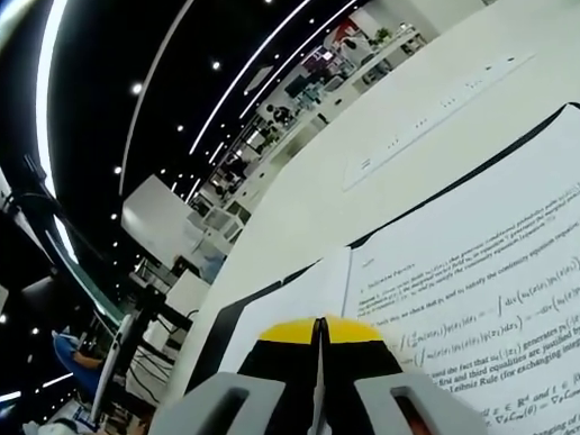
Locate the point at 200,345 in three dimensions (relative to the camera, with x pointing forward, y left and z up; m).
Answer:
(0.346, 0.159, -0.217)

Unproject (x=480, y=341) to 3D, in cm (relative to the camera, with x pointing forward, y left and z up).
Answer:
(5.8, -6.8, -4.7)

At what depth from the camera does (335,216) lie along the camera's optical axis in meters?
0.263

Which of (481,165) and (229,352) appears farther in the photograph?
(229,352)

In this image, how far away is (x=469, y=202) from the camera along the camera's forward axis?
0.104 m

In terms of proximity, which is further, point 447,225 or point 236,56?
point 236,56

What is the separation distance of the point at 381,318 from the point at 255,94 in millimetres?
6246

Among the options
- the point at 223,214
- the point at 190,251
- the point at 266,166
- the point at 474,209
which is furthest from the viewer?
the point at 190,251

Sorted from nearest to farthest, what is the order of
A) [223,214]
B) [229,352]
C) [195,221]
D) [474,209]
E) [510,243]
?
1. [510,243]
2. [474,209]
3. [229,352]
4. [223,214]
5. [195,221]

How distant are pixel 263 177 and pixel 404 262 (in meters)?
2.512

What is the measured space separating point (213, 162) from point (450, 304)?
5.724 metres

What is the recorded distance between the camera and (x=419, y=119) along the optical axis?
0.801ft

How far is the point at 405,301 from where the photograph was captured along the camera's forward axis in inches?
4.18

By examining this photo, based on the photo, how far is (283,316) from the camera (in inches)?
7.84

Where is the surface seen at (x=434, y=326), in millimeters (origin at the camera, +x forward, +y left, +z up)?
(82, -61, -48)

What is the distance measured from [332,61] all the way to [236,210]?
11.554ft

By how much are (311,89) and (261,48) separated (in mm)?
1509

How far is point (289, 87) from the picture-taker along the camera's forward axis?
495.8 centimetres

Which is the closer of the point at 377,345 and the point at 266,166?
the point at 377,345

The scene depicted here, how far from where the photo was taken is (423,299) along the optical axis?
3.85 inches

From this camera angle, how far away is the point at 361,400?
4.8cm

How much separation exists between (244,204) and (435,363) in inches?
112.70

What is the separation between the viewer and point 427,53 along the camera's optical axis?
46.2 cm
